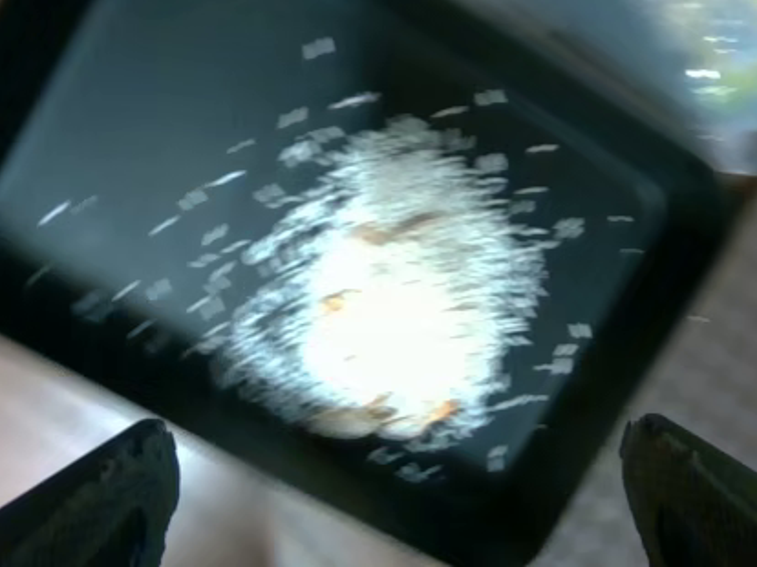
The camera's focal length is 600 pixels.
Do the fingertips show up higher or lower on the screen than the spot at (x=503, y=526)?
higher
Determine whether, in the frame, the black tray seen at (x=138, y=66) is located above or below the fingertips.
above
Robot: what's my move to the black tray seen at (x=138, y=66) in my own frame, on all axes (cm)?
left by 10.3 cm, up by 3.0 cm and forward by 17.3 cm
